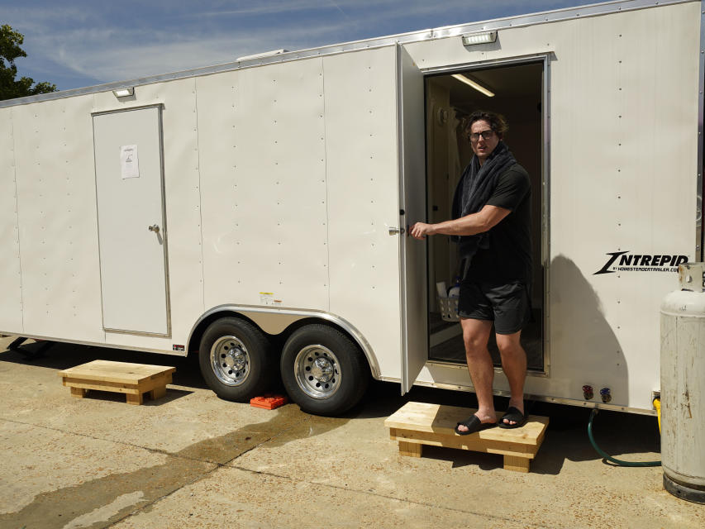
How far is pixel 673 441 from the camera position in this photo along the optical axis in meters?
3.32

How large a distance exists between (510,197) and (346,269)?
1.40m

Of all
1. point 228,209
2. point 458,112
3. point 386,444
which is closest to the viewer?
point 386,444

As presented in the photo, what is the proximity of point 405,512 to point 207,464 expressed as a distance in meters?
1.42

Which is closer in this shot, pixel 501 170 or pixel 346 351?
pixel 501 170

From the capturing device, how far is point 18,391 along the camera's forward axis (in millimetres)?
5991

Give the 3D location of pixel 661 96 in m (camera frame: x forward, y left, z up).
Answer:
(3.63, -1.80, 0.98)

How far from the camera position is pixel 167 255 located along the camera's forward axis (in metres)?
5.49

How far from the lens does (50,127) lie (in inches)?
240

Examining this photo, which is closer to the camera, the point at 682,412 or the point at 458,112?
the point at 682,412

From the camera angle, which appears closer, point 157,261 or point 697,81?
point 697,81

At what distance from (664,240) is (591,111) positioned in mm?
892

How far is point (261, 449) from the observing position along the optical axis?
170 inches

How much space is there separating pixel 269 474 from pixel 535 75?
14.5 feet

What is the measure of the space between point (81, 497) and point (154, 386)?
1861 millimetres

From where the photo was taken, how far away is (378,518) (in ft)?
10.8

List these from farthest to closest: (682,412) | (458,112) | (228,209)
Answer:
(458,112) > (228,209) > (682,412)

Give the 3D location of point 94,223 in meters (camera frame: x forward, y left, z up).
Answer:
(5.90, 2.40, 0.38)

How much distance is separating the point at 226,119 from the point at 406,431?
281 centimetres

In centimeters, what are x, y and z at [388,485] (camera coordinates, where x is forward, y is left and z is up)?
(368, -21, -129)

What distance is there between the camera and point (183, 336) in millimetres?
5460

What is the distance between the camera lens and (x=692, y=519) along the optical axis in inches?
123

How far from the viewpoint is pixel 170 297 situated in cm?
550
